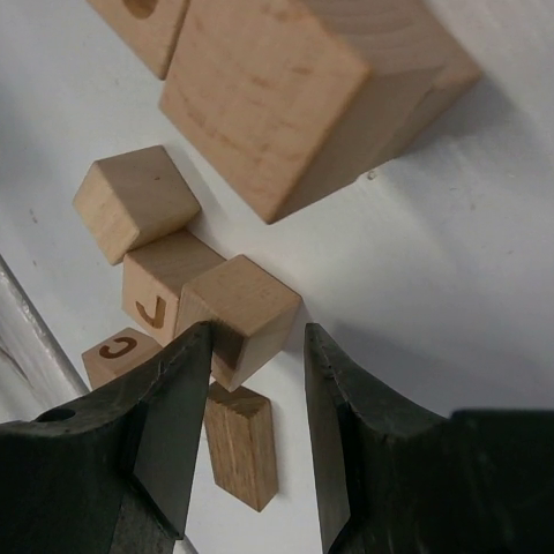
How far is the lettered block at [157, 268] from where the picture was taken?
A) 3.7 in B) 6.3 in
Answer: B
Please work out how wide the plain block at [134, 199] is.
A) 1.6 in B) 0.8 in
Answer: A
